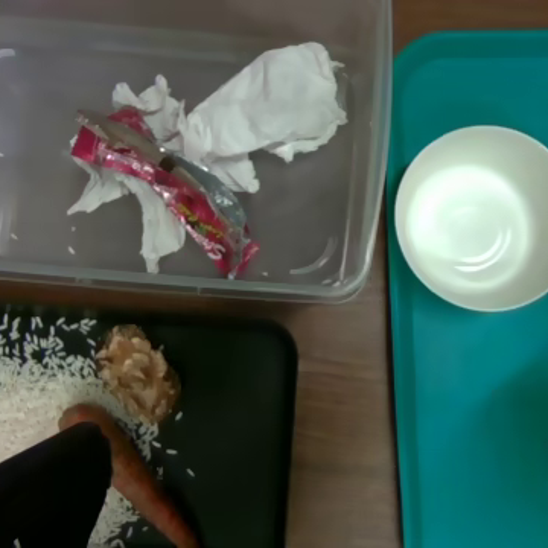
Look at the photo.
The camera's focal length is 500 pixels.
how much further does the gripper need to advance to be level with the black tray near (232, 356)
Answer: 0.214 m.
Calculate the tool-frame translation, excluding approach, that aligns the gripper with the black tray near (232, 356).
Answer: Left by 0.080 m / down by 0.131 m.
